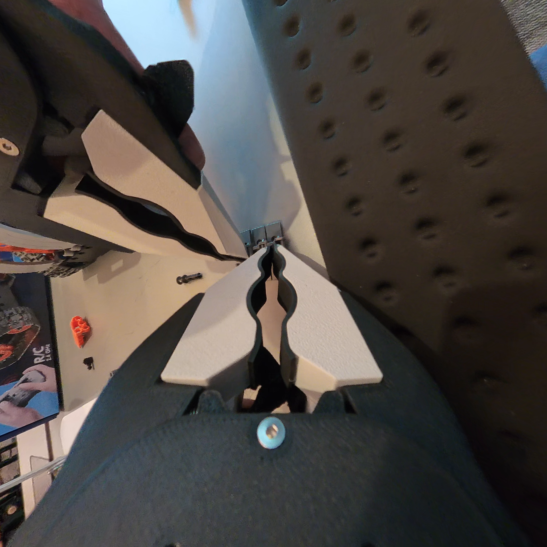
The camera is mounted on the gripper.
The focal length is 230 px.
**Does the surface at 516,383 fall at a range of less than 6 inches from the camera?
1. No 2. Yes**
2

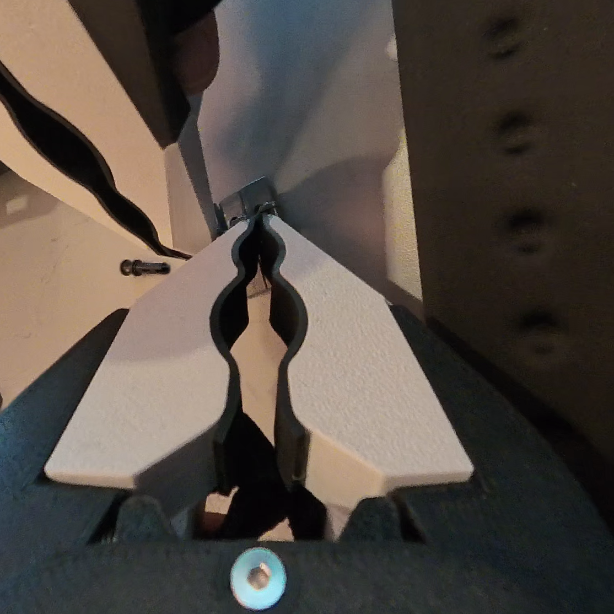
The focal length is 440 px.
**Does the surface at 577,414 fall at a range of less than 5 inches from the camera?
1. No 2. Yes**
2

